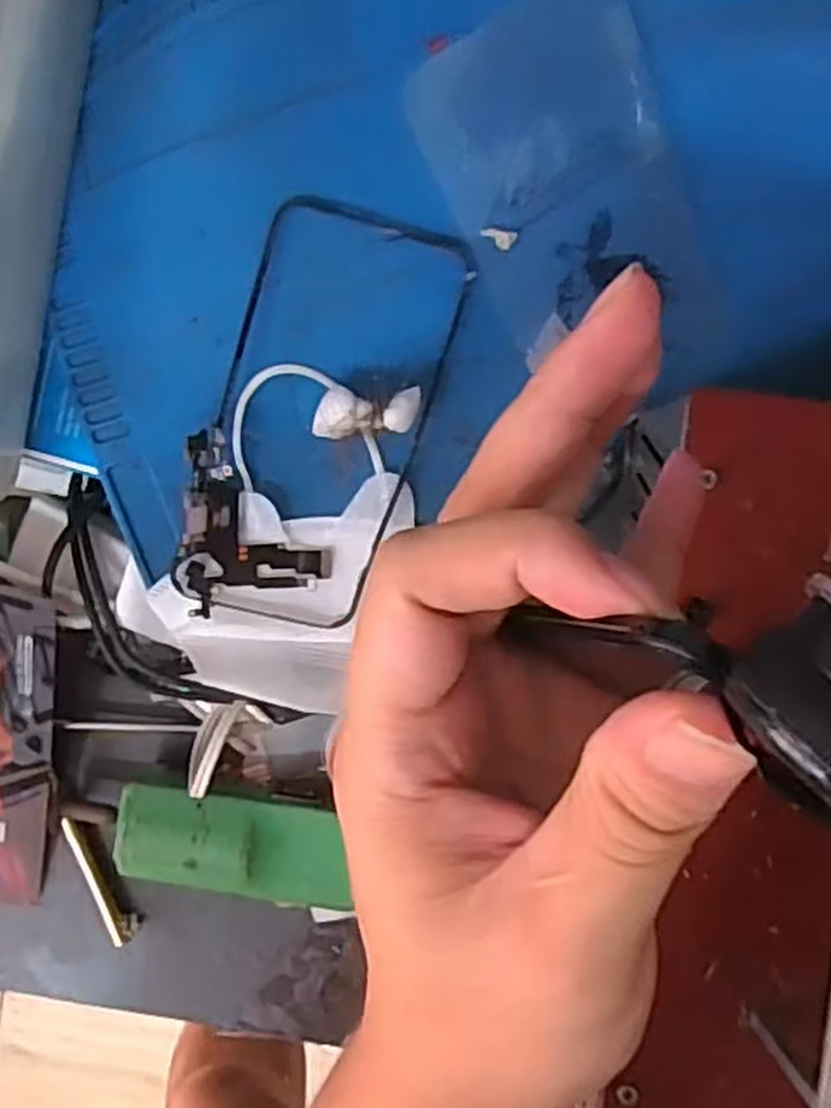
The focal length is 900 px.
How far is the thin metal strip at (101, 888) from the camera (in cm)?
38.9
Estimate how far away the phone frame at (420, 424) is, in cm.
32.8
